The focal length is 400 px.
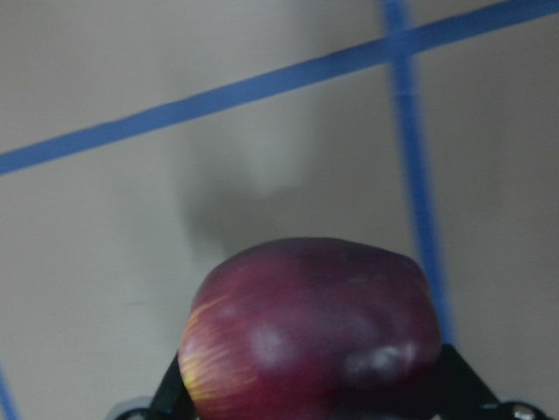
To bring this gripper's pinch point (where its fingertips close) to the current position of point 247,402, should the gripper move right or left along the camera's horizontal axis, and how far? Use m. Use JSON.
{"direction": "left", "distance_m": 0.023}

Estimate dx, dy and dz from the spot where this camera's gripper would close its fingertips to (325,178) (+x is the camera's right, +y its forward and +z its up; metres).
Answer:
(0.008, 0.027, 0.073)

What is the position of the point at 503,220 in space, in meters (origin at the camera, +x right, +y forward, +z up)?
(0.102, 0.186, -0.004)

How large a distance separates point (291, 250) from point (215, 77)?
0.088m

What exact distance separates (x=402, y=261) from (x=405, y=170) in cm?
4.7

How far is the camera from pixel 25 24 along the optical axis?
18.3 cm

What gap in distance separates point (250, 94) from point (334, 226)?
7.2 cm

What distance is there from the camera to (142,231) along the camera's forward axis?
199 mm

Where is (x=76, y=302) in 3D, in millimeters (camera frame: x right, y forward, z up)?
(-107, 210, -47)

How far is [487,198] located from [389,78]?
0.230 ft

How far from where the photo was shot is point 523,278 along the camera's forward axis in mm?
191

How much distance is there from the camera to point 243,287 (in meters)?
0.138

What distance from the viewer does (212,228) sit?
0.196 metres

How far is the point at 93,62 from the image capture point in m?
0.184

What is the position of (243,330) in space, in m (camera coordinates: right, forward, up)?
(-0.013, 0.131, -0.038)

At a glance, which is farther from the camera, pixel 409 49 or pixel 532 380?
pixel 532 380

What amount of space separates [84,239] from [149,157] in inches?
2.16

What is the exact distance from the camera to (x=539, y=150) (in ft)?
0.584

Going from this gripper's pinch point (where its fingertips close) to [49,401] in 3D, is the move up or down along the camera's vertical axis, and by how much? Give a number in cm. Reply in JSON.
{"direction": "down", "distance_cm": 4.7}

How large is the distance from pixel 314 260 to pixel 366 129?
7.1 cm

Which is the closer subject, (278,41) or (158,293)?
(278,41)

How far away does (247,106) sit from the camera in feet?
0.599

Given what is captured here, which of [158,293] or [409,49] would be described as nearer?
[409,49]

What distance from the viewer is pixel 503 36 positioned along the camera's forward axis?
17.0 cm

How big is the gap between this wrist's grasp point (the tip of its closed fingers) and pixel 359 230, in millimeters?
63
